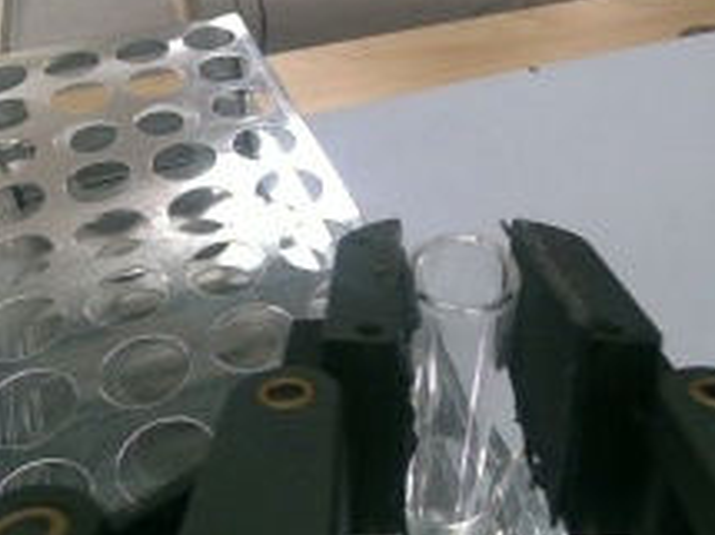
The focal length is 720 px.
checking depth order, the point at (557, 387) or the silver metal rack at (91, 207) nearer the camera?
the point at (557, 387)
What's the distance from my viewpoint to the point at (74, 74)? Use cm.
24.3 cm
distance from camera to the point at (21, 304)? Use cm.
17.0 cm
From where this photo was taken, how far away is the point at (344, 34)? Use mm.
1865 mm
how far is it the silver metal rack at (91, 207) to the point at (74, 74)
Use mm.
73 mm
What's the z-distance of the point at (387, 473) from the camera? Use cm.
8.6 cm
